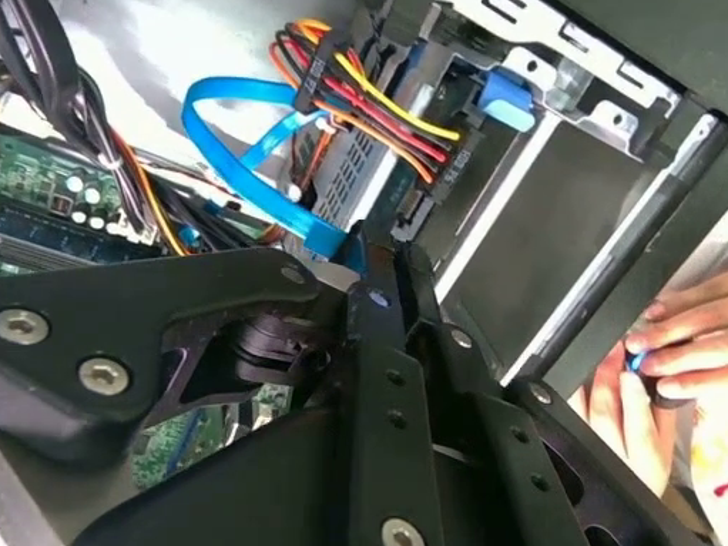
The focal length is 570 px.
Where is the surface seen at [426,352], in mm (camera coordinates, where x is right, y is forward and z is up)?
(14, 123, -17)

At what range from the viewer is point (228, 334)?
106 millimetres

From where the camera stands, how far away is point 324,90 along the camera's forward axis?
168 millimetres

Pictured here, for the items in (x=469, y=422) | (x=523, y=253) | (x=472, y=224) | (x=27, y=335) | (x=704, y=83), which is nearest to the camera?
(x=27, y=335)

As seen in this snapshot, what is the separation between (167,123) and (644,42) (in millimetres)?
235

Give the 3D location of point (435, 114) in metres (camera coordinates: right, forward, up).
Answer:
(0.023, 0.186, 0.051)

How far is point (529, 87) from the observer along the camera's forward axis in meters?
0.175

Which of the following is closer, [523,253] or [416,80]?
[416,80]

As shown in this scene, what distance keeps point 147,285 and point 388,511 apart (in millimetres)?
50

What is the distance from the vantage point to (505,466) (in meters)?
0.082

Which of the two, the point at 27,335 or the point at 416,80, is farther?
the point at 416,80

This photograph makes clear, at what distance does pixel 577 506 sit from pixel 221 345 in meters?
0.072

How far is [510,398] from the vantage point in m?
0.119

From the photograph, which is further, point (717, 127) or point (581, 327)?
point (581, 327)

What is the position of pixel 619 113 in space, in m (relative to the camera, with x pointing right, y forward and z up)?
(0.079, 0.179, 0.049)

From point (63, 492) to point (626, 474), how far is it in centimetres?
9.3

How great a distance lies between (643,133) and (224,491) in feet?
0.554

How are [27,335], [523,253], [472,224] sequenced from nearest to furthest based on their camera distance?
[27,335]
[472,224]
[523,253]

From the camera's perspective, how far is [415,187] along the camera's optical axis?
185mm

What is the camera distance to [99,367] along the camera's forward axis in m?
0.069

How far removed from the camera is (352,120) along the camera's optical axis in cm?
16.8

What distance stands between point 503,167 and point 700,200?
0.205 ft

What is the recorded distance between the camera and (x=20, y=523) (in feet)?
0.200
